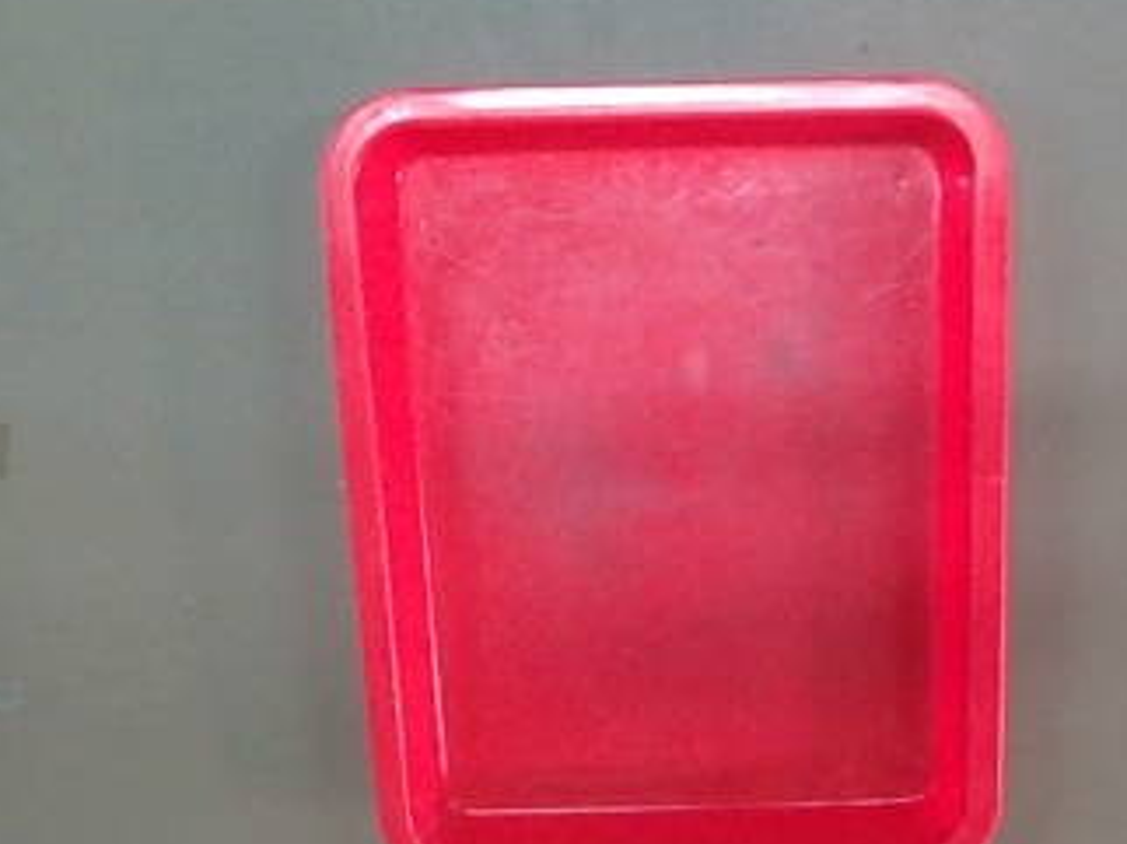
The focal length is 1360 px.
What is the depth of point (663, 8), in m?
0.529
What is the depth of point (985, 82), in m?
0.537
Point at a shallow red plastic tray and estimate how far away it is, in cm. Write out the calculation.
Pixel: (673, 330)
Edge pixels: (351, 493), (1002, 477)
Size in the image = sqrt((1002 - 351)^2 + (493 - 477)^2) = 651 px
Physical size: about 26.1 cm
Depth = focal length * physical size / size in the image = 1360 * 26.1 / 651 = 54.5 cm
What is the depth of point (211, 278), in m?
0.549
